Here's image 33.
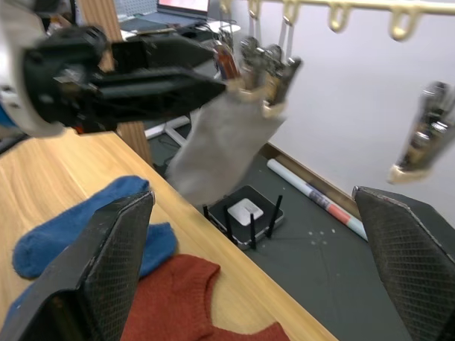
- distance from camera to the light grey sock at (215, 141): 10 inches
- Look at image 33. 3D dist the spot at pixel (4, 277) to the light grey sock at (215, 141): 11 inches
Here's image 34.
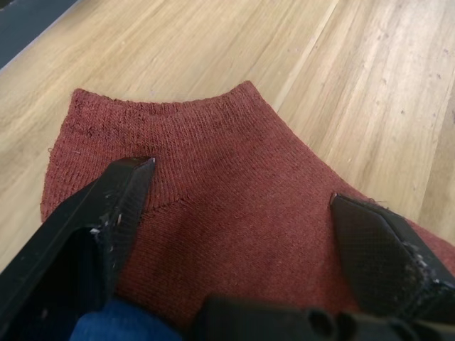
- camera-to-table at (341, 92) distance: 5 inches
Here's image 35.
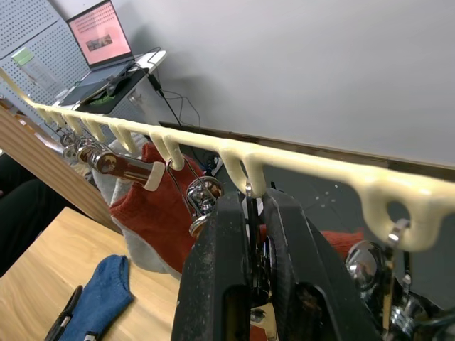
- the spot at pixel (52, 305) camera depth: 16 inches
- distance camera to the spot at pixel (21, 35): 52 inches
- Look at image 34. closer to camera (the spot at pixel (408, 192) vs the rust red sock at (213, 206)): the rust red sock at (213, 206)
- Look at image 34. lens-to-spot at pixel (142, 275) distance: 3 inches
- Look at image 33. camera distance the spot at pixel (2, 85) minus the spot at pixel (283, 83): -2 inches
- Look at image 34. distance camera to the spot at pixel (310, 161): 4 inches
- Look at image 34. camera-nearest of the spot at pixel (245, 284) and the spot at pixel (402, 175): the spot at pixel (245, 284)
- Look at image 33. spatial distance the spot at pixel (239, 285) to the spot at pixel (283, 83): 9 inches
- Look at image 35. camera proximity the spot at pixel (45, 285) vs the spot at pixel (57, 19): the spot at pixel (45, 285)
